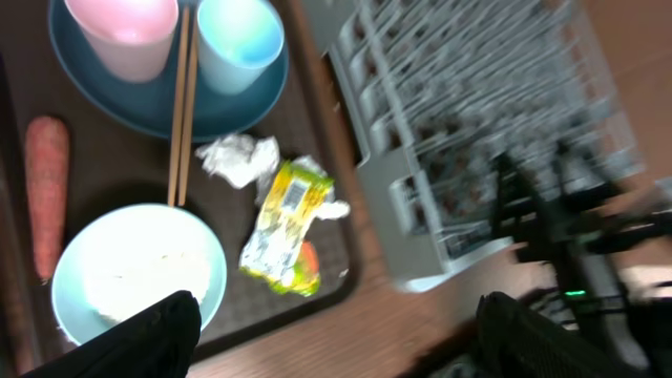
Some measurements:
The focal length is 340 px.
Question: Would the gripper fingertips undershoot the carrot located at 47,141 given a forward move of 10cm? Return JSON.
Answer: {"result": true}

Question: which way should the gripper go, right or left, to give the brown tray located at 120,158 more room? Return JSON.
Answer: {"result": "right"}

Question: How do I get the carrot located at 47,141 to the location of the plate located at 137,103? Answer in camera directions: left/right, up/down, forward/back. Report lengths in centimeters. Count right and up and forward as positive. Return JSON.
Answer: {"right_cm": 3.9, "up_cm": 4.5, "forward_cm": 5.6}

